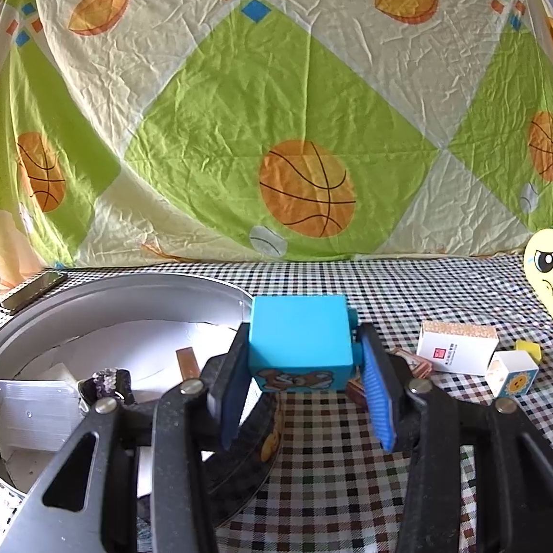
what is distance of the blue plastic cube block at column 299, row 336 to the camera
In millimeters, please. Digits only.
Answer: 106
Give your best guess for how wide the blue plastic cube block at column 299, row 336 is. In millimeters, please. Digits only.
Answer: 38
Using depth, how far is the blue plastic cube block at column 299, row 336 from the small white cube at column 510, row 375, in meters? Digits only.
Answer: 0.209
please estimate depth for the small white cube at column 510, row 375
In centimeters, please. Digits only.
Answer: 19.0
